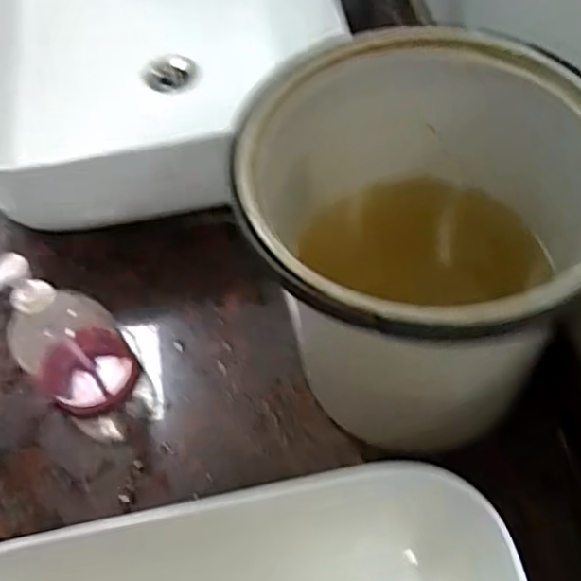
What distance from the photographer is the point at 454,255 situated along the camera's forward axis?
596 mm

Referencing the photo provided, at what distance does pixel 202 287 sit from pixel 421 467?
0.343 metres

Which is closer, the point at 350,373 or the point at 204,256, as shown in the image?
the point at 350,373

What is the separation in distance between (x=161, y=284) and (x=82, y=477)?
208 mm

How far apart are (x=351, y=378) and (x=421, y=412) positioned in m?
0.067

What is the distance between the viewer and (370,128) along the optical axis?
1.843 feet

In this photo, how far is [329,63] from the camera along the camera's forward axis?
494 millimetres

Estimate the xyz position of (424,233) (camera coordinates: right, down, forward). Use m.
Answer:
(0.124, -0.052, 0.603)

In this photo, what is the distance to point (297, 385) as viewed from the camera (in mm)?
611

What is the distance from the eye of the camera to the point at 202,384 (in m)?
0.639

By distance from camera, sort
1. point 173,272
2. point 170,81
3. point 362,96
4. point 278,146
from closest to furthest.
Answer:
point 278,146 < point 362,96 < point 173,272 < point 170,81

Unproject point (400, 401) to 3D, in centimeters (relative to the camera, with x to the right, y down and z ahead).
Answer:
(9.6, 9.7, 55.9)

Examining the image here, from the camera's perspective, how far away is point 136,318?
2.241 feet

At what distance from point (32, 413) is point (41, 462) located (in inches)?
1.88

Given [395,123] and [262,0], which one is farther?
[262,0]

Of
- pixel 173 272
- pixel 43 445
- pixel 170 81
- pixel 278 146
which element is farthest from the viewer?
pixel 170 81

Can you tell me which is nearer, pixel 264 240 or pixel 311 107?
pixel 264 240

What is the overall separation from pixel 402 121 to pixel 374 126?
0.079 feet

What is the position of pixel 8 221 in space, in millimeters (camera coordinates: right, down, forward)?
(-287, -68, 724)

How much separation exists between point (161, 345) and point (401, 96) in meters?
0.331

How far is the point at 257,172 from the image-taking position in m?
0.463

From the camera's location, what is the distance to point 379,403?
56.6 cm

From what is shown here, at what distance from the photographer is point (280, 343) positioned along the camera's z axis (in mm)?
645
